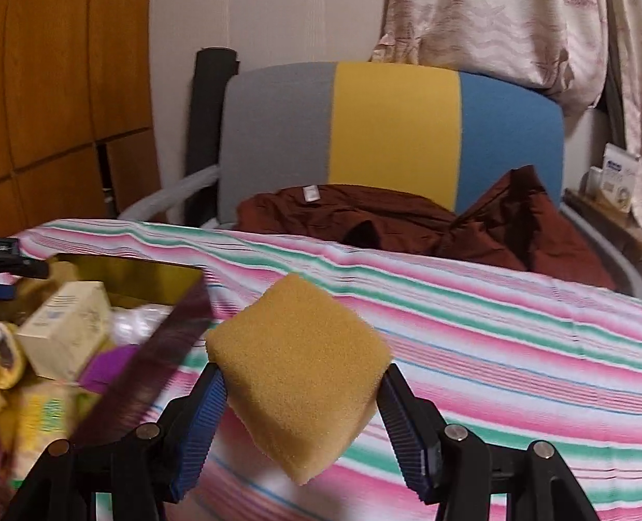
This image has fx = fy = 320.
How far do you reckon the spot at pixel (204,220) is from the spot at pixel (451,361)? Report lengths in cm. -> 103.6 cm
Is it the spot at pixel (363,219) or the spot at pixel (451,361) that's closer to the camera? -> the spot at pixel (451,361)
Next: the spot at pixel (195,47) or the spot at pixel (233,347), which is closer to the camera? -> the spot at pixel (233,347)
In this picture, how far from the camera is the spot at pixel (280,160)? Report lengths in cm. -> 95.1 cm
